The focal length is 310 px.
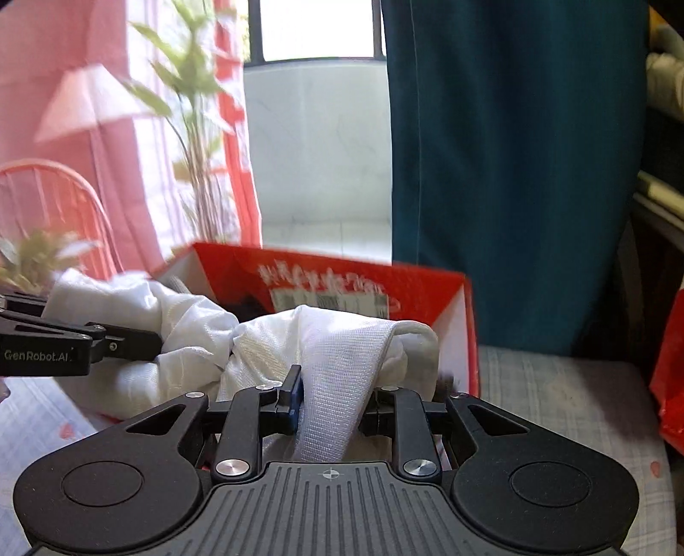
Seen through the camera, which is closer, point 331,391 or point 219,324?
point 331,391

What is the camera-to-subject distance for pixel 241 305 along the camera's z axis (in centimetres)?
34.9

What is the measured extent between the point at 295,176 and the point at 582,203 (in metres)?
1.784

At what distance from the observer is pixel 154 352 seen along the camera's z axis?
0.505ft

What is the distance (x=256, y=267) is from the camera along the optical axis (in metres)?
0.334

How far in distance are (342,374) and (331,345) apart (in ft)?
0.048

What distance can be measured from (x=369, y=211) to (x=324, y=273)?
1.714 meters

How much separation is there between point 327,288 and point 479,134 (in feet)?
0.720

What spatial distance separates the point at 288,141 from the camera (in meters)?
1.706

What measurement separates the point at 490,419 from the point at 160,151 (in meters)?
0.742

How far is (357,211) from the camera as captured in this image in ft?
6.324

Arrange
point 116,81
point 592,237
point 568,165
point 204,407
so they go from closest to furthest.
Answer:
point 204,407, point 568,165, point 592,237, point 116,81

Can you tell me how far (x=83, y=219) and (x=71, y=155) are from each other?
127 mm

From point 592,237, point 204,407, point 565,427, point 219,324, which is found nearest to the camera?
point 204,407

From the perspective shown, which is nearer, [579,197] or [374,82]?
[579,197]

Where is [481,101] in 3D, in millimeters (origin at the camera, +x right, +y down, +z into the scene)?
(147, -188, 235)

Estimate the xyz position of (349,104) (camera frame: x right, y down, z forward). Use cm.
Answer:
(12.9, -110.4, 156.2)

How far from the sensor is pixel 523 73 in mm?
193

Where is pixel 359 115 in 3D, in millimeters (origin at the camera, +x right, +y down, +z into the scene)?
(186, -1045, 1593)

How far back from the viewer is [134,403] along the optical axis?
138mm

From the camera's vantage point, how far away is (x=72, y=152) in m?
0.383

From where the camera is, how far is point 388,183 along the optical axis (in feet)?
5.940

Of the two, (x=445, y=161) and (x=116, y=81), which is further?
(x=116, y=81)
